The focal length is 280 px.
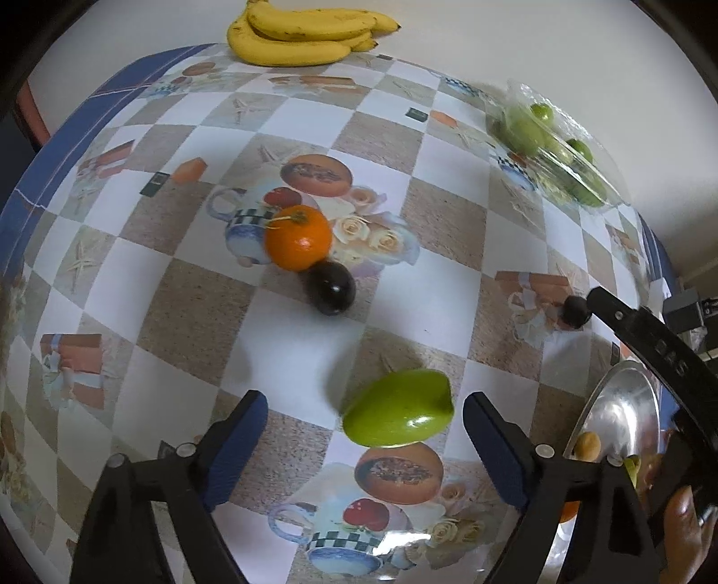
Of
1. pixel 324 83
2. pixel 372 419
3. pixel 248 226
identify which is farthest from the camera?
pixel 324 83

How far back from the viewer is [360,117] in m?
0.20

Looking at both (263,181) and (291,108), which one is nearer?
(263,181)

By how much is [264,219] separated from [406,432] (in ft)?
0.49

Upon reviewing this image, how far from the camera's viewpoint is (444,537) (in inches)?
5.02

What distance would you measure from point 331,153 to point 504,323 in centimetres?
17.7

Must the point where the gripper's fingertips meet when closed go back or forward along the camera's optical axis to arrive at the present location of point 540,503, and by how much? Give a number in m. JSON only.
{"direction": "back", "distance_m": 0.085}

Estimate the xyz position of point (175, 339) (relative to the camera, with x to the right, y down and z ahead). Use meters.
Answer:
(-0.110, 0.013, 0.133)

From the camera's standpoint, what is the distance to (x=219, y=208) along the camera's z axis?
0.16 meters

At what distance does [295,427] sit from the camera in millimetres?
134

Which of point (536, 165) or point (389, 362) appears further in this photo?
point (536, 165)

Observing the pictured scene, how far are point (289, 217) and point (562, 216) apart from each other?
0.27 metres

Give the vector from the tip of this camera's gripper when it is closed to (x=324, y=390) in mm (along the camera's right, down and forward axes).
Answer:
(-21, 5, 12)

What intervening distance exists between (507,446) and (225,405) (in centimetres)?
13.4

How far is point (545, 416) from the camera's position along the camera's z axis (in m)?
0.16

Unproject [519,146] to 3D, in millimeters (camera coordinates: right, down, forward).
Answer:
(167, -183, 220)

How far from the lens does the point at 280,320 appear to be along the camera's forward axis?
148 millimetres

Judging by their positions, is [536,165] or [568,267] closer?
[568,267]

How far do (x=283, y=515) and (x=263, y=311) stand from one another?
116 mm

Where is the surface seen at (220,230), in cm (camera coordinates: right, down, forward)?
(-9.3, -5.5, 15.4)

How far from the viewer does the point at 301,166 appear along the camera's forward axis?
0.577 feet

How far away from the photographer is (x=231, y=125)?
177 millimetres

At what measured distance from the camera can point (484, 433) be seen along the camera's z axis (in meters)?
0.09

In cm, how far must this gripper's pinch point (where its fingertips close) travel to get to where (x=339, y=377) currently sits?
2.0

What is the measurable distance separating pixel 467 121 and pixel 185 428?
364mm

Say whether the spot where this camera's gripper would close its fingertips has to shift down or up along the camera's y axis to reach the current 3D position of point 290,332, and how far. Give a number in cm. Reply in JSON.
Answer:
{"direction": "up", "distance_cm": 2.6}

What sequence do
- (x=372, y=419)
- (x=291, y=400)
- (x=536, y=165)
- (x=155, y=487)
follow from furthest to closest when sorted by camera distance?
(x=536, y=165)
(x=291, y=400)
(x=372, y=419)
(x=155, y=487)
